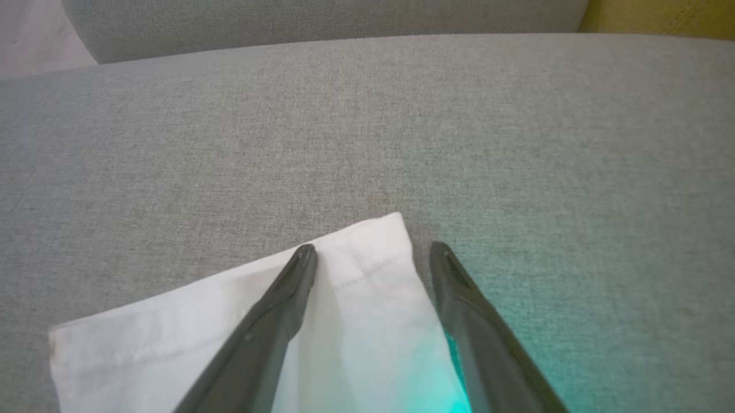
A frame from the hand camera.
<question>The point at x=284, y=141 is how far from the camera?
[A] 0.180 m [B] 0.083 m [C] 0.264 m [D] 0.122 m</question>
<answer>[D]</answer>
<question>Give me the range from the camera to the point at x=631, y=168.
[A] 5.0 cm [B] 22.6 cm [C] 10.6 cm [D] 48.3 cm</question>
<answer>[C]</answer>
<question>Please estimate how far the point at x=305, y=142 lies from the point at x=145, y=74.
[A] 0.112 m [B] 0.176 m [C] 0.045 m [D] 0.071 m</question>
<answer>[A]</answer>
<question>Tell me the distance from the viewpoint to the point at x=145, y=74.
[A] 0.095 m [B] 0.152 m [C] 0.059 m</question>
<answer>[B]</answer>
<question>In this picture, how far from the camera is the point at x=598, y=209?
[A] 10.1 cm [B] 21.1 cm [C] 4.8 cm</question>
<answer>[A]</answer>
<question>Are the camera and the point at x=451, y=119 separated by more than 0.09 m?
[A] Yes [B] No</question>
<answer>[A]</answer>
